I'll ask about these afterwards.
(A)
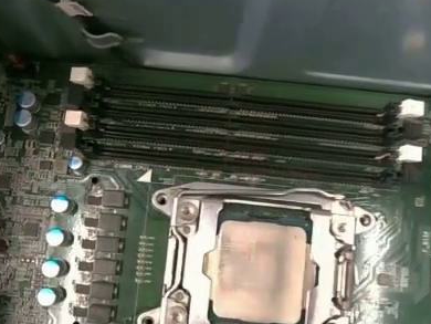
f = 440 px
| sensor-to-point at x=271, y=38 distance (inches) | 7.2 |
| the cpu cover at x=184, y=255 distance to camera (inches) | 7.5 |
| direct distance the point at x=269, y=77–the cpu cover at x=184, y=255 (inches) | 3.7 |
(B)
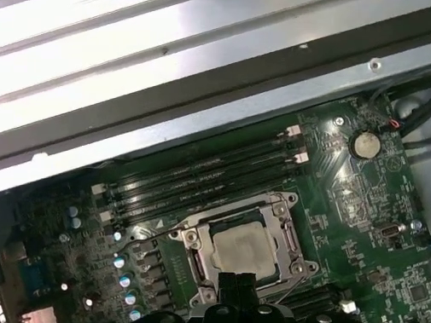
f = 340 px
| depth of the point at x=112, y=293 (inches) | 10.2 |
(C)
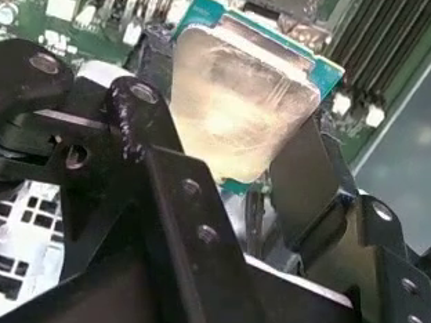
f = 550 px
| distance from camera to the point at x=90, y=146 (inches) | 4.1 |
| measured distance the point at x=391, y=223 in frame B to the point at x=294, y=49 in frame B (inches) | 7.8 |
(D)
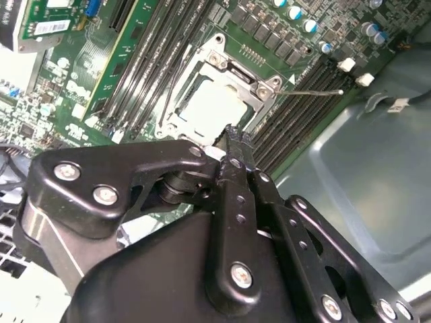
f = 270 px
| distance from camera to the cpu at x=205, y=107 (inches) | 8.6 |
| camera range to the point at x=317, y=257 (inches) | 3.2 |
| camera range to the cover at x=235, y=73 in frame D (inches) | 8.2 |
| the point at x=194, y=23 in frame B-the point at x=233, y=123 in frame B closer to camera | point at x=233, y=123 in frame B |
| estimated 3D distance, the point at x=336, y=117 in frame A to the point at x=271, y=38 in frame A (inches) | 2.0 |
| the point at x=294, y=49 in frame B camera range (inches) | 4.4 |
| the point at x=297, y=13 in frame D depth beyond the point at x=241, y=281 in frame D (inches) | 4.8 |
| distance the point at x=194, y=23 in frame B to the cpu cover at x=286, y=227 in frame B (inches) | 7.2 |
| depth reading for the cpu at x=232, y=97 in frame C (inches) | 5.7 |
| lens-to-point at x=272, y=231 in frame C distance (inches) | 15.3 |
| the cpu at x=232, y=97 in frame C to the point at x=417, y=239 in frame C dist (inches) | 6.0 |
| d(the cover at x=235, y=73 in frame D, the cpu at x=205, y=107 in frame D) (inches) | 1.4 |
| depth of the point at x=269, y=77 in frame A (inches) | 8.6 |
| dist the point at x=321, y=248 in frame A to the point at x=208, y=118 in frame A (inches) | 3.1 |
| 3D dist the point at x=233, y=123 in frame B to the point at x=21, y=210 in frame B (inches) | 8.5 |
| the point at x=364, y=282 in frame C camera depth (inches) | 3.9 |
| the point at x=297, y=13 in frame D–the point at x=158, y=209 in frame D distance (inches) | 6.4 |
